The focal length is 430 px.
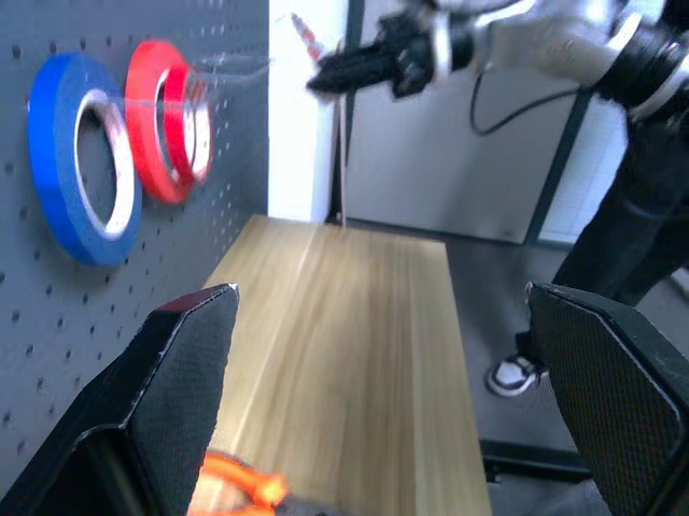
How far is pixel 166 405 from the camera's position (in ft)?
0.218

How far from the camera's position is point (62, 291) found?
0.242 metres

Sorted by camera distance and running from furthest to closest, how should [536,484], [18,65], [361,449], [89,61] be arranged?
[536,484]
[361,449]
[89,61]
[18,65]

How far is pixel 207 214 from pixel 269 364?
0.574 feet

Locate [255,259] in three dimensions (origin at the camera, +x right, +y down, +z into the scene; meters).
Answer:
(-0.111, -0.002, 0.525)

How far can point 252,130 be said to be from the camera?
1.828ft

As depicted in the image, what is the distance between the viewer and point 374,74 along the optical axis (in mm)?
369

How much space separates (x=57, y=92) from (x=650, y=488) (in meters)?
0.247

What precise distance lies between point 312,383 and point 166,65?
10.83 inches

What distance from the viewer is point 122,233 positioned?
0.845 feet

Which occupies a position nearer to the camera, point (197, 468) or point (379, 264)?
point (197, 468)

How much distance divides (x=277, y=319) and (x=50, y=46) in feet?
0.967

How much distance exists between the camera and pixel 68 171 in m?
0.200

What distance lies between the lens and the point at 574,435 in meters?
0.082

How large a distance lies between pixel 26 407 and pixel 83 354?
4.7cm

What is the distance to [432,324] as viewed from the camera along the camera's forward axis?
1.522ft

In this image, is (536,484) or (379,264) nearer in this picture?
(379,264)

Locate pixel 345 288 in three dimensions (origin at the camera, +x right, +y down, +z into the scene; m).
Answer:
(0.000, 0.032, 0.500)

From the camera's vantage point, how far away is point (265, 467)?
30.2cm

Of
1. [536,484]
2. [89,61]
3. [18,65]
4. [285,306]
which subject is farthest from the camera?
[536,484]

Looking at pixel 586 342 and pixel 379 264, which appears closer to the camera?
pixel 586 342

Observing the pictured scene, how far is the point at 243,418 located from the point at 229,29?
380 mm

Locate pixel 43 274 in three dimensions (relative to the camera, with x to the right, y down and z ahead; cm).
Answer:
(-16.2, 0.7, 22.4)
